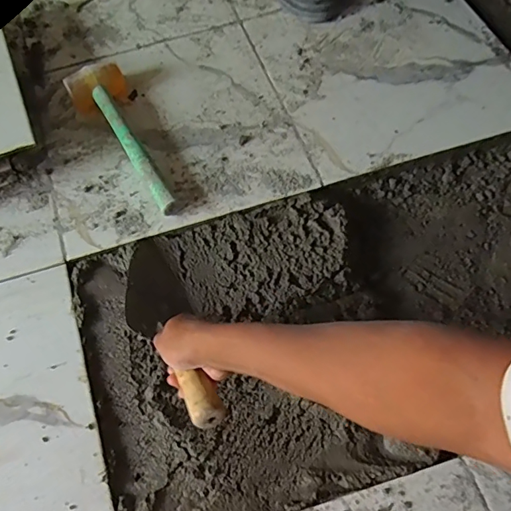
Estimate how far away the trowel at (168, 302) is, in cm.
56.2
